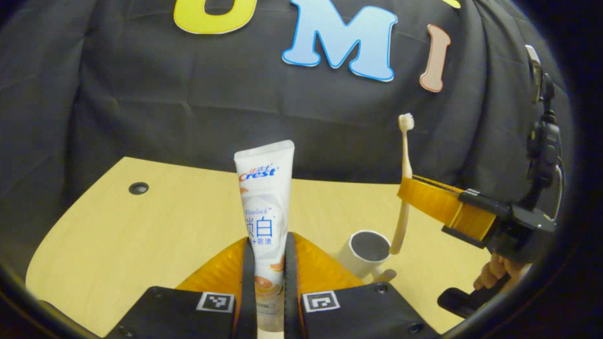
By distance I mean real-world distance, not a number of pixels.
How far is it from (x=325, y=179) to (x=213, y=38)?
0.744 meters

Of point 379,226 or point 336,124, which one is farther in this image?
point 336,124

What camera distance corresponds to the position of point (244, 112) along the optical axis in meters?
0.660

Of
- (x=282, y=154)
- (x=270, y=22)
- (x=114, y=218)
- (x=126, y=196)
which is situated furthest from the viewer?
(x=270, y=22)

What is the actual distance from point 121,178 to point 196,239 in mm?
376

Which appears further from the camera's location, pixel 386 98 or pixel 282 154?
pixel 386 98

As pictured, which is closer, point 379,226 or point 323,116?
point 379,226

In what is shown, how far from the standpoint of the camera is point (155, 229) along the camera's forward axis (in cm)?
35.7

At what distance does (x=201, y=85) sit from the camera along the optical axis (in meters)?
0.584

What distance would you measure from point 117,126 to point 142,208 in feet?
1.710

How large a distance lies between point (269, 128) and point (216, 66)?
31.5cm

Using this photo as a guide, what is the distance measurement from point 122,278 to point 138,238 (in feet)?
0.409

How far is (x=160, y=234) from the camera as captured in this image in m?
0.350

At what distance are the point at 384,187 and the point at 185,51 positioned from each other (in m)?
0.955

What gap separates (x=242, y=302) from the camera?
71 millimetres

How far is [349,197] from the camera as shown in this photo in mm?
681

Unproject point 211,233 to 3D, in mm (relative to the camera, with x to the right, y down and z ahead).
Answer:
(-196, 169, 412)

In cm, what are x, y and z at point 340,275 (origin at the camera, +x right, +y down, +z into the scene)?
(2.3, 6.5, 9.7)

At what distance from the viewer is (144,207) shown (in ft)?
1.337

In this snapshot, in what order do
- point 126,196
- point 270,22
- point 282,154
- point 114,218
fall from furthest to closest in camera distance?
point 270,22, point 126,196, point 114,218, point 282,154

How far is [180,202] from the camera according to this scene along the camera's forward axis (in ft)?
1.545

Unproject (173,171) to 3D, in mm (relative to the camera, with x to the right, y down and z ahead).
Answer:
(-422, 14, 586)

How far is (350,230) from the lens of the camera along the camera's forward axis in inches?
20.87
